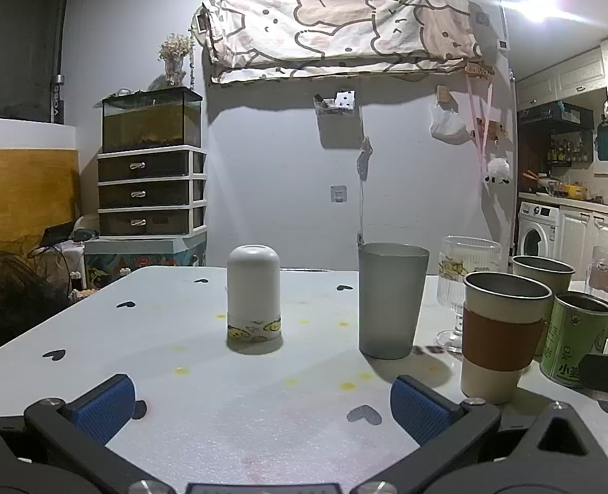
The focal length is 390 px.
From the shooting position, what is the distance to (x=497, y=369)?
29.1 cm

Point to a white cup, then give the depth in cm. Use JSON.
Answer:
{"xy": [253, 299], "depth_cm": 43.1}

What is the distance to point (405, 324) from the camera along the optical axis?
389mm

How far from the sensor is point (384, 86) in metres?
1.26

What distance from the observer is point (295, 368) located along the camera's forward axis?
1.233 feet

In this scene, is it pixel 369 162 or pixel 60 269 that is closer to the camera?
pixel 60 269

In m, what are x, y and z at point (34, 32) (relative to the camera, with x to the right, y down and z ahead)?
(-1.018, -0.894, 1.086)

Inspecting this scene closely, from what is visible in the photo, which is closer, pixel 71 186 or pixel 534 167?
pixel 71 186

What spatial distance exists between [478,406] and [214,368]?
0.32m

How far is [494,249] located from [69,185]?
146.6 cm

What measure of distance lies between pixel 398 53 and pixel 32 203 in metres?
1.35

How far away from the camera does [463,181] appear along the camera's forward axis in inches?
51.34

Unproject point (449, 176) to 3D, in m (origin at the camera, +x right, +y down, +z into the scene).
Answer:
(0.519, -0.256, 1.307)

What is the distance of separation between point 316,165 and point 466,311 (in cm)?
108.0

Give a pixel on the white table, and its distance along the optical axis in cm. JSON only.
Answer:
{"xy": [243, 423], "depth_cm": 27.9}

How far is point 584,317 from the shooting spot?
0.31m

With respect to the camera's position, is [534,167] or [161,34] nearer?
[161,34]

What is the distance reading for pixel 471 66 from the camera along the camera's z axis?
1.18 metres

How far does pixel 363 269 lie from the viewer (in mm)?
395
